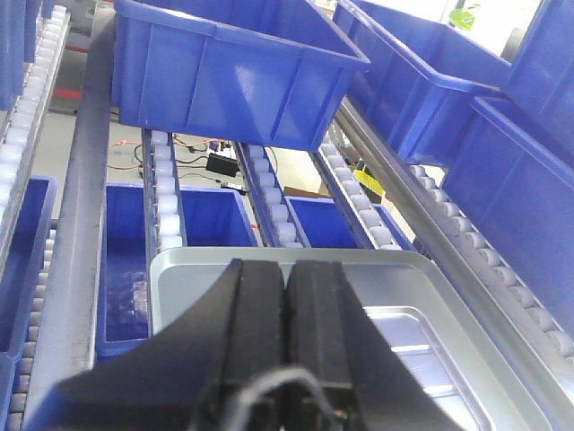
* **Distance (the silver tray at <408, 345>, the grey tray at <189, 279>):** 0.23 m.
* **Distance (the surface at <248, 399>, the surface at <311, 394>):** 0.01 m.
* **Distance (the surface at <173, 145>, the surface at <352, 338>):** 0.60 m.
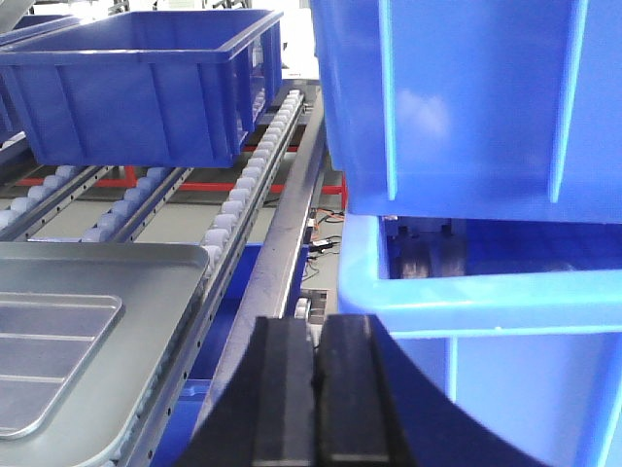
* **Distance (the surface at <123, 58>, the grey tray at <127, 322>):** 0.39 m.
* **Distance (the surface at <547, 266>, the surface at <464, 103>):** 0.27 m.
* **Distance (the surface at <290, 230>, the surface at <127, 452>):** 0.26 m.
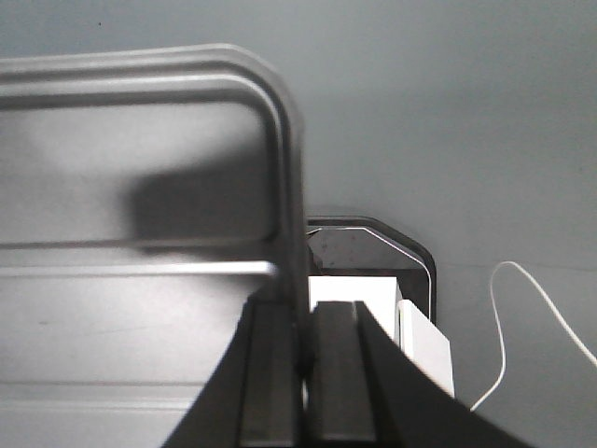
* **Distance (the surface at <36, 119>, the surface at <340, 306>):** 0.09 m.
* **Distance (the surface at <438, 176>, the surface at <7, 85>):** 0.87 m.
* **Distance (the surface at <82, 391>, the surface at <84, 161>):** 0.08 m.
